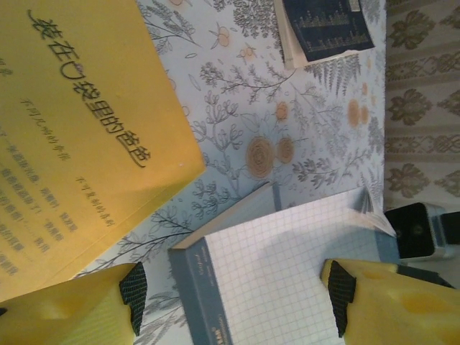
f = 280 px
**Question:** If a visual-servo error is the orange-yellow book located at (80, 144)'s pixel position minus the grey-spined grid notepad located at (287, 273)'s, does the x part of that error point left or right?
**Answer:** left

**Question:** Going to the orange-yellow book located at (80, 144) and then back again, does the gripper move leftward first, in the camera's view?
**Answer:** yes

